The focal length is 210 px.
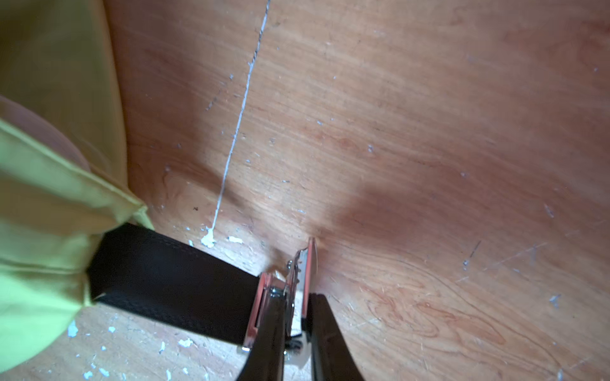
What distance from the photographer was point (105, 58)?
157 millimetres

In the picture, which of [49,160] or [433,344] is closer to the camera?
[49,160]

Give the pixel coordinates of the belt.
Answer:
(172, 284)

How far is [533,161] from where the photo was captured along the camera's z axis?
0.410ft

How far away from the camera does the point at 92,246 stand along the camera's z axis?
9.3cm

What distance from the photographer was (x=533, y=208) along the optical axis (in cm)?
12.5

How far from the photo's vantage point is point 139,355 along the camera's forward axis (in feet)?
0.544

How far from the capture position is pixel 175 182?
0.515 feet

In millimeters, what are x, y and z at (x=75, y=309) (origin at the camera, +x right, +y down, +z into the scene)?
(-97, 50, 92)

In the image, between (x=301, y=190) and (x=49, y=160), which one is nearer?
(x=49, y=160)

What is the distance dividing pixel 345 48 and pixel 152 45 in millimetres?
140

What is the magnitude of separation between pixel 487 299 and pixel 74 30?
0.329m

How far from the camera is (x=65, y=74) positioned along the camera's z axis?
15.2 centimetres

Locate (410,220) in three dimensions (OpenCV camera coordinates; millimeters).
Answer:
(71, 20, 135)

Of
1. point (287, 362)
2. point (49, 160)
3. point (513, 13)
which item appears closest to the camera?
point (287, 362)

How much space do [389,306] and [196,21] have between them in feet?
0.738

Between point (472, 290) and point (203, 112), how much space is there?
20.7 centimetres

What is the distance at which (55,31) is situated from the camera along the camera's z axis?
6.10 inches
